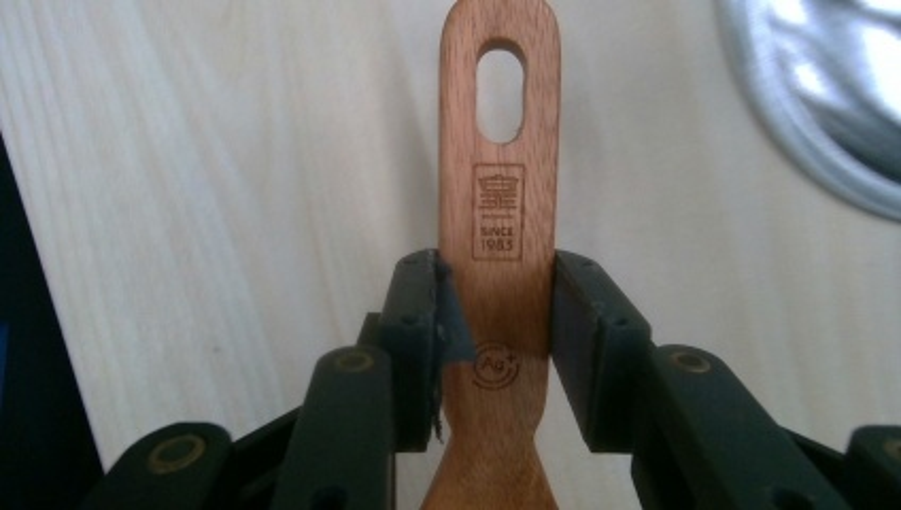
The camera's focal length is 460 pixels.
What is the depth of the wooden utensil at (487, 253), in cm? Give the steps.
Actual span ≈ 2.1 cm
Endpoints: (440, 253), (552, 255)
Apparent span = sqrt((552 - 440)^2 + (255 - 253)^2) = 112 px
Depth = focal length * actual span / apparent span = 460 * 2.1 / 112 = 8.6 cm
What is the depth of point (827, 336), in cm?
14.4
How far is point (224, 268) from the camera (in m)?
0.131
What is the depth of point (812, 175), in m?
0.141
